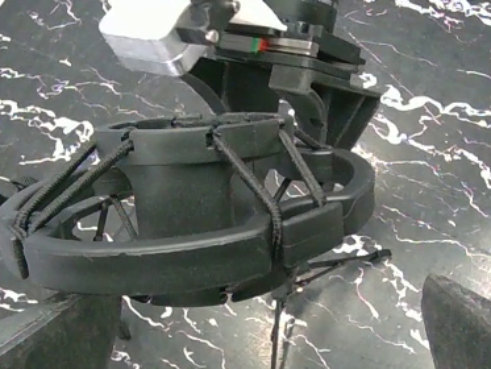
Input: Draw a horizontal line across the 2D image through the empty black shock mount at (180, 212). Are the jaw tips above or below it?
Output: below
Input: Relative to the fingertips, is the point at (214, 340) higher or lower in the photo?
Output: lower
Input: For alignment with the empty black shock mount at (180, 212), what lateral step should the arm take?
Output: 18 millimetres to the left
